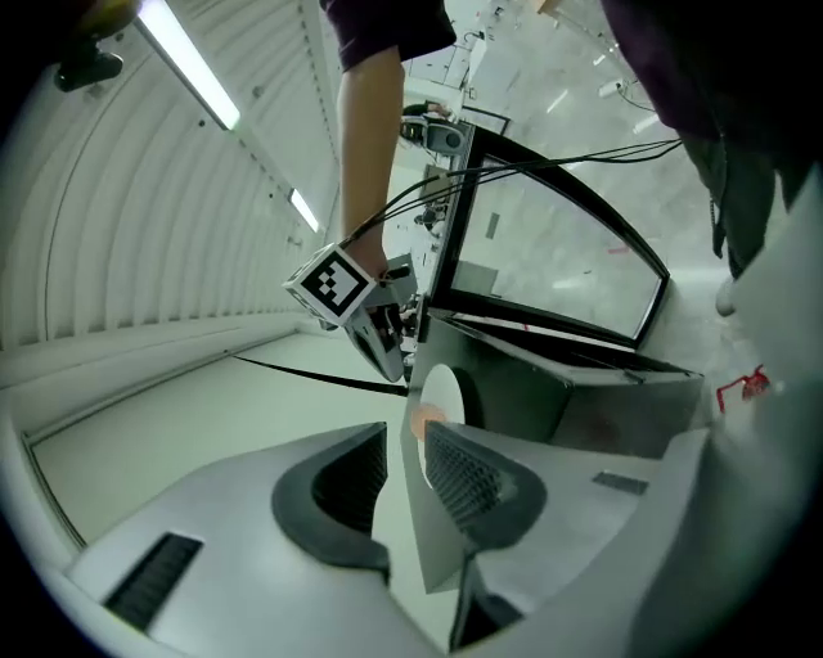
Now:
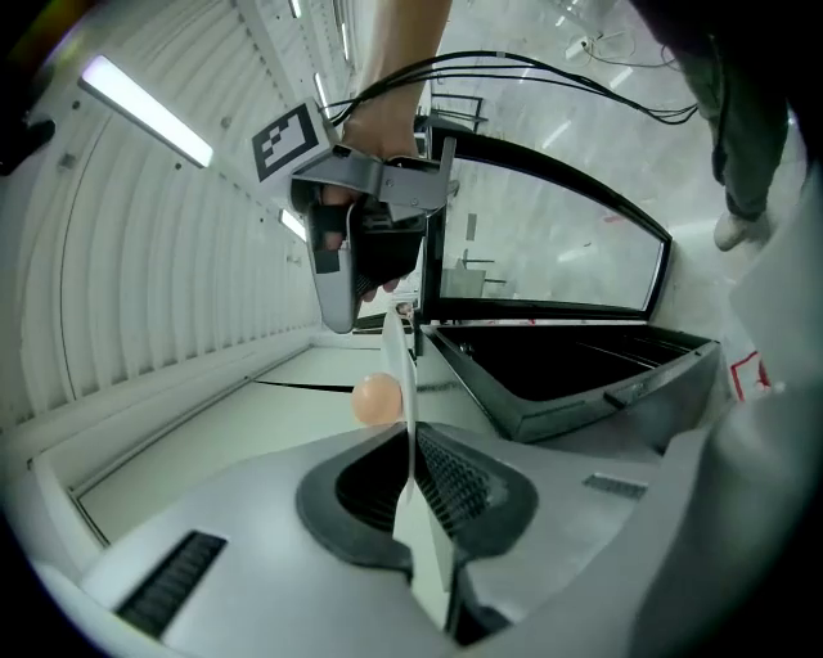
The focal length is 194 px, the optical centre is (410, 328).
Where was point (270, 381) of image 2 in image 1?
[250, 358]
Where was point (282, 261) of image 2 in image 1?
[283, 241]
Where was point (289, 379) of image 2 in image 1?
[270, 360]
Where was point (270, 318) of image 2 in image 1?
[260, 295]
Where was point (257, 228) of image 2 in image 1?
[265, 202]
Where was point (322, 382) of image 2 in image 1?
[302, 368]
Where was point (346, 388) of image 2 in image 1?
[326, 378]
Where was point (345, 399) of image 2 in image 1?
[324, 388]
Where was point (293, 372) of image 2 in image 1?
[274, 353]
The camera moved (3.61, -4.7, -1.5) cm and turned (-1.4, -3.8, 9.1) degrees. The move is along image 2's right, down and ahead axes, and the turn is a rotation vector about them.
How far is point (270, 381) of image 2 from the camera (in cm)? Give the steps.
In image 1: (250, 358)
Lens distortion: too large to triangulate
Estimated depth ≈ 171.6 cm
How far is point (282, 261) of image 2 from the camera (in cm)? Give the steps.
In image 1: (283, 241)
Lens distortion: too large to triangulate
Estimated depth ≈ 285.1 cm
